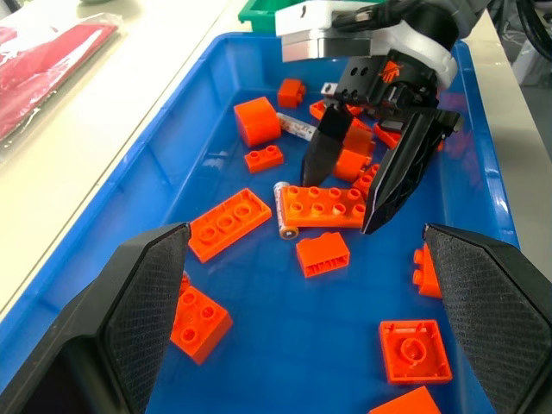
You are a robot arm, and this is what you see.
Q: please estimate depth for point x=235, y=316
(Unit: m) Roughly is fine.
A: 0.21
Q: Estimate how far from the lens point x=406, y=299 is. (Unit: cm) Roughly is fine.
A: 20
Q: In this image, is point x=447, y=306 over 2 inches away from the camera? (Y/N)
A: Y
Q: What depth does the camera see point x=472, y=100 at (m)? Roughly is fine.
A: 0.23
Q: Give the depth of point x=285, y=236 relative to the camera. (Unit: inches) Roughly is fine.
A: 9
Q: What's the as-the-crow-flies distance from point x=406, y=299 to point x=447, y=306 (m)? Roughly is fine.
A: 0.12
